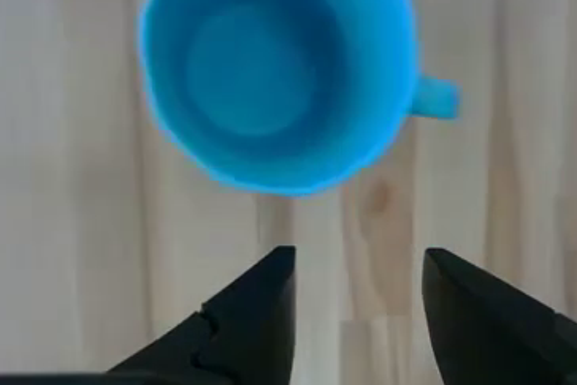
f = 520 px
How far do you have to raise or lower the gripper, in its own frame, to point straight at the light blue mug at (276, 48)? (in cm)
up 3.0 cm
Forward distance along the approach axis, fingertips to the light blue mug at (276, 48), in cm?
15.5 cm
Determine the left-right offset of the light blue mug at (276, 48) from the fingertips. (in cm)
left 2.9 cm
